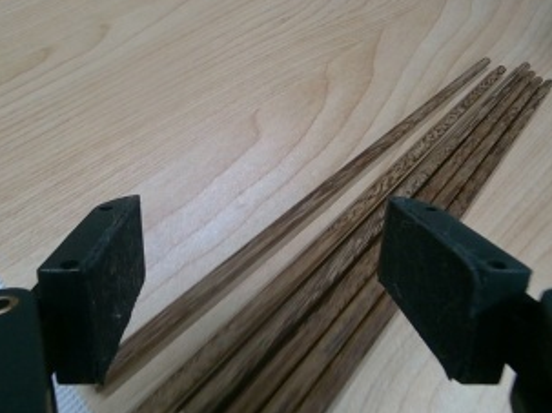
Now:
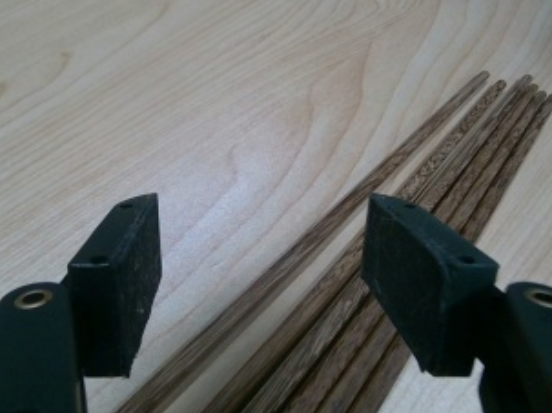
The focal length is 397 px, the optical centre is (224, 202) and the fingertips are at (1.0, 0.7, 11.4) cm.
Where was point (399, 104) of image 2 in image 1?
[408, 82]
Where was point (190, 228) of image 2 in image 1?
[218, 175]
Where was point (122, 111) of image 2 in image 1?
[157, 76]
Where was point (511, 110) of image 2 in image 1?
[509, 91]
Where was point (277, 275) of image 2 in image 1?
[296, 215]
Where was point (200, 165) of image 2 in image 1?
[227, 124]
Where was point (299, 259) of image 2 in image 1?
[316, 203]
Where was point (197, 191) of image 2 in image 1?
[224, 146]
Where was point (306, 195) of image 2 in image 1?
[322, 154]
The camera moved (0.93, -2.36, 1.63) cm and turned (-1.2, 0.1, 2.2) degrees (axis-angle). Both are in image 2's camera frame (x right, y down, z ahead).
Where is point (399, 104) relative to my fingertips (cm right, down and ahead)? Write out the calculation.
Match in image 1: (408, 82)
Lens distortion: small
Without the rotation = (408, 82) rotated by (1.2, -0.1, -2.2) degrees = (403, 66)
Shift in y = 66 − 104 = -38 px
Pixels from centre = 66 − 202 = -136 px
Depth = (focal length × move down − pixels from centre × move ahead) / shift = (397 × (-2.36) − (-136) × 1.63) / (-38) = (-936.92 − (-221.68)) / (-38) = -715.24 / (-38) = 18.8 cm
Right of the camera = (x − centre x) × depth / focal length = (399 − 224) × 18.8 / 397 = 8.3 cm
Down from the camera = (y − centre y) × depth / focal length = (104 − 202) × 18.8 / 397 = -4.6 cm
Offset = (right, down, depth) − fingertips = (8.3, -4.6, 18.8) − (1.0, 0.7, 11.4) = (7.3, -5.3, 7.4) cm
If I closed now, would that point be between the fingertips? no
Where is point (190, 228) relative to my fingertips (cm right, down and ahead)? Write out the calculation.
Match in image 1: (218, 175)
Lens distortion: small
Without the rotation = (218, 175) rotated by (1.2, -0.1, -2.2) degrees = (216, 167)
Shift in y = 167 − 228 = -61 px
Pixels from centre = 167 − 202 = -35 px
Depth = (focal length × move down − pixels from centre × move ahead) / shift = (397 × (-2.36) − (-35) × 1.63) / (-61) = (-936.92 − (-57.05)) / (-61) = -879.87 / (-61) = 14.4 cm
Right of the camera = (x − centre x) × depth / focal length = (190 − 224) × 14.4 / 397 = -1.2 cm
Down from the camera = (y − centre y) × depth / focal length = (228 − 202) × 14.4 / 397 = 0.9 cm
Offset = (right, down, depth) − fingertips = (-1.2, 0.9, 14.4) − (1.0, 0.7, 11.4) = (-2.2, 0.2, 3.0) cm
If I closed now, would that point be between the fingertips? no
